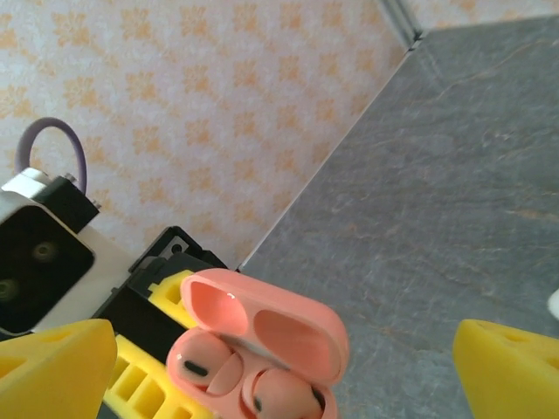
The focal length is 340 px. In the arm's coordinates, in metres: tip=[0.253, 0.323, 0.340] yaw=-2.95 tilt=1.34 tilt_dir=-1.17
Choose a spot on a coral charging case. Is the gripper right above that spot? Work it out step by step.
Coral charging case: at (272, 326)
Spot straight below the gripper: (292, 339)
Offset right in the image ≈ -0.004 m
Offset up in the image ≈ 0.004 m
Image right, in the arm's axes = (cos(yaw), sin(yaw)) = (cos(-2.95), sin(-2.95)) = (-0.982, -0.190)
Image up, in the arm's axes = (-sin(yaw), cos(yaw)) = (0.190, -0.982)
Move = offset right × image right + offset up × image up = -0.004 × (-0.982, -0.190) + 0.004 × (0.190, -0.982) = (0.005, -0.003) m
Goal = tip + move = (0.253, 0.323) + (0.005, -0.003) = (0.258, 0.320) m
Length of the move = √(0.005² + (-0.003)²) = 0.006 m
Lined up (within 0.02 m)? 0.006 < 0.02, so yes
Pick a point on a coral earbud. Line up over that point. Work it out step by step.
Coral earbud: at (282, 396)
Spot straight below the gripper: (292, 339)
Offset right in the image ≈ -0.006 m
Offset up in the image ≈ -0.013 m
Image right, in the arm's axes = (cos(yaw), sin(yaw)) = (cos(-2.95), sin(-2.95)) = (-0.982, -0.190)
Image up, in the arm's axes = (-sin(yaw), cos(yaw)) = (0.190, -0.982)
Move = offset right × image right + offset up × image up = -0.006 × (-0.982, -0.190) + (-0.013) × (0.190, -0.982) = (0.003, 0.014) m
Goal = tip + move = (0.253, 0.323) + (0.003, 0.014) = (0.256, 0.337) m
Length of the move = √(0.003² + 0.014²) = 0.014 m
Lined up before moving (within 0.02 m)? 0.014 < 0.02, so yes
